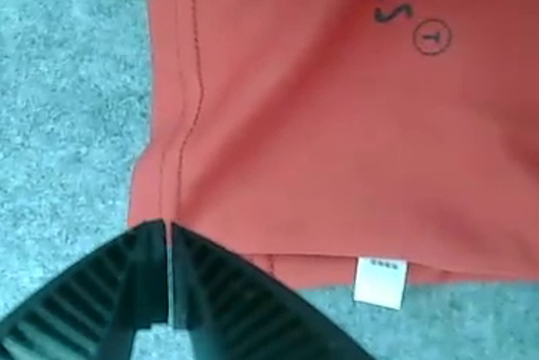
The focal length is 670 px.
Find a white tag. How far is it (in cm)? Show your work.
Pixel: (379, 283)
Opposite edges: (354, 277), (405, 286)
Span in pixels = sqrt((405 - 354)^2 + (286 - 277)^2) = 52 px
Real span: about 1.7 cm
Distance from the camera = focal length * real span / span in pixels = 670 * 1.7 / 52 = 21.9 cm
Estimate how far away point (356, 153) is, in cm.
19.9
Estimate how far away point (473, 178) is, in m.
0.19
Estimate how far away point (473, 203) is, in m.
0.20
